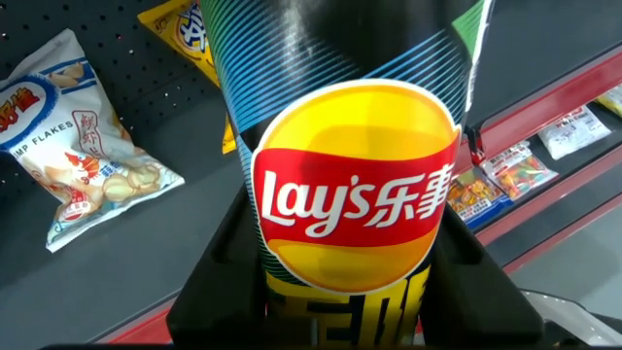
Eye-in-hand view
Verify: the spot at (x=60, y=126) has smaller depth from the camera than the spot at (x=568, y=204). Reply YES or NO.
YES
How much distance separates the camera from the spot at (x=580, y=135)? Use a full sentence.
From where the picture was taken, the spot at (x=580, y=135) is about 71.8 cm away.
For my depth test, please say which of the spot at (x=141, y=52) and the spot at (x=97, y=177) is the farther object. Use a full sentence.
Of the pair the spot at (x=141, y=52) and the spot at (x=97, y=177), the one farther out is the spot at (x=141, y=52).
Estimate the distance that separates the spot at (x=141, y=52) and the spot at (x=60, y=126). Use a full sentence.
The distance of the spot at (x=141, y=52) from the spot at (x=60, y=126) is about 14.3 cm.
